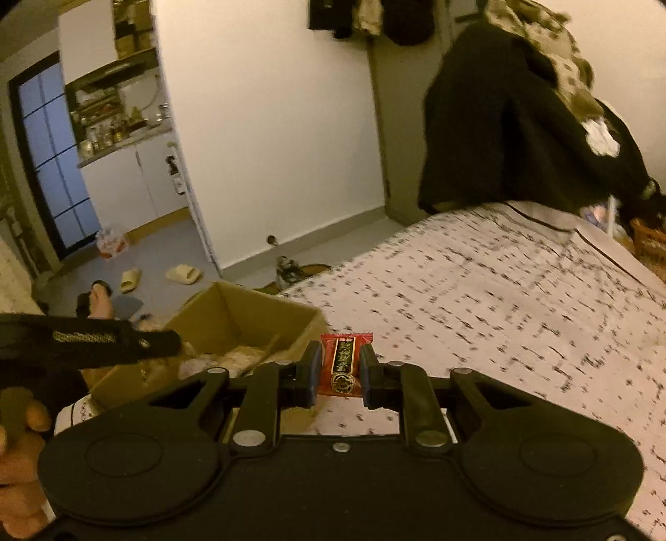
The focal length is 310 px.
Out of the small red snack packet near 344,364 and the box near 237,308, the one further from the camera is the box.
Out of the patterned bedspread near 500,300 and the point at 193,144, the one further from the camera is the point at 193,144.
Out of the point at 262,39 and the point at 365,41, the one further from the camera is the point at 365,41.
